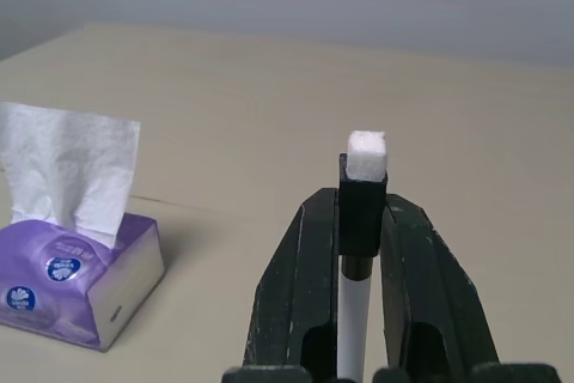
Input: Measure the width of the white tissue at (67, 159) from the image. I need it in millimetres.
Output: approx. 103 mm
